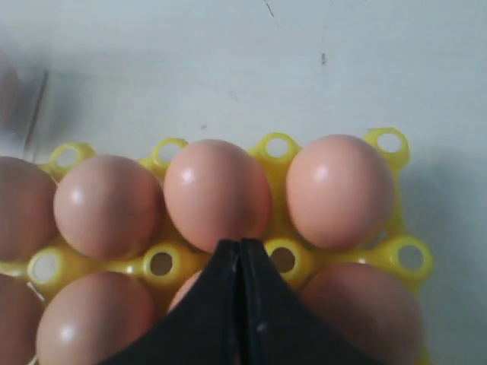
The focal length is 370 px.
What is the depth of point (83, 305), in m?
0.13
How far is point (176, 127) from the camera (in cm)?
22.2
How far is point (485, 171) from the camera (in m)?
0.20
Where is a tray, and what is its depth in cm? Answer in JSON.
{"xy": [125, 265], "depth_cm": 15.0}
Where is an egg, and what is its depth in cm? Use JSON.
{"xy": [217, 189], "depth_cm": 13.1}
